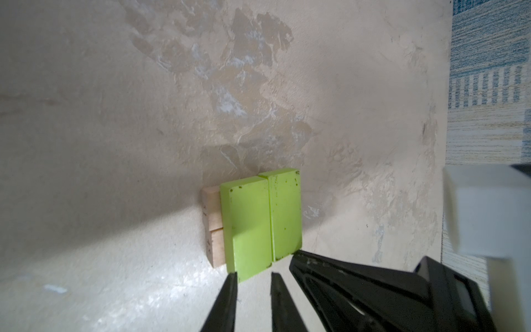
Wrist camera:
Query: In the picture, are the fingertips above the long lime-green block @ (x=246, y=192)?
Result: No.
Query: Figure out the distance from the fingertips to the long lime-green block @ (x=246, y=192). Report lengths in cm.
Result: The gap is 4.0 centimeters.
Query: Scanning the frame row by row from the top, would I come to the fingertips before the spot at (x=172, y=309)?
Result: Yes.
